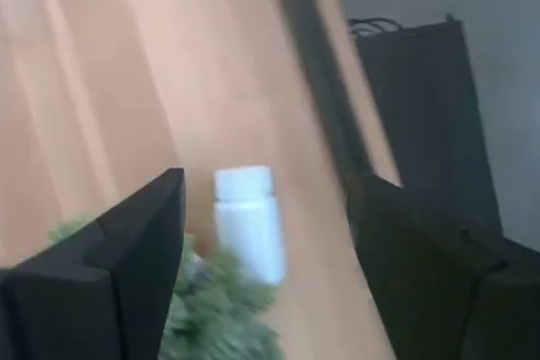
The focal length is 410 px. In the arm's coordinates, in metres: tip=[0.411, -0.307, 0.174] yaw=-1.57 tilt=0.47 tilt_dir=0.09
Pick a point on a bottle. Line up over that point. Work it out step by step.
Bottle: pixel (245, 211)
Spot straight below the gripper: (252, 183)
Gap right in the image ≈ -0.004 m
Gap up in the image ≈ -0.016 m
Image right, in the arm's axes = (cos(yaw), sin(yaw)) = (cos(-1.57), sin(-1.57)) = (0.001, -1.000)
Image up, in the arm's axes = (-sin(yaw), cos(yaw)) = (1.000, 0.001)
Move = gap right × image right + gap up × image up = -0.004 × (0.001, -1.000) + (-0.016) × (1.000, 0.001) = (-0.016, 0.004) m
Goal = tip + move = (0.411, -0.307) + (-0.016, 0.004) = (0.395, -0.303) m
Distance to move = √((-0.016)² + 0.004²) = 0.016 m
Lined up already (within 0.02 m)? 0.016 < 0.02, so yes
